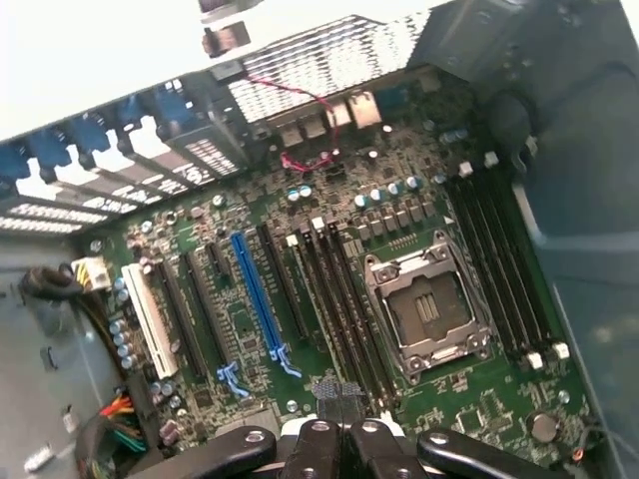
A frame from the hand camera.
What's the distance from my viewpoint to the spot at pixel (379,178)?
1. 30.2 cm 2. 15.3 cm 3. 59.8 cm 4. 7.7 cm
1. 30.2 cm

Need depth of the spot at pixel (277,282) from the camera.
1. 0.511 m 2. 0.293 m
2. 0.293 m

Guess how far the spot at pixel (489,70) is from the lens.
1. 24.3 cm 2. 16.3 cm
1. 24.3 cm

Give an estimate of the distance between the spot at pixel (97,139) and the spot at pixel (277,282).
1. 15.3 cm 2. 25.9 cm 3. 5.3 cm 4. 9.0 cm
1. 15.3 cm

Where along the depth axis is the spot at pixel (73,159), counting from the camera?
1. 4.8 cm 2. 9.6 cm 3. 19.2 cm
3. 19.2 cm

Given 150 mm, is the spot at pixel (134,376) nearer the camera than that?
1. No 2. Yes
1. No

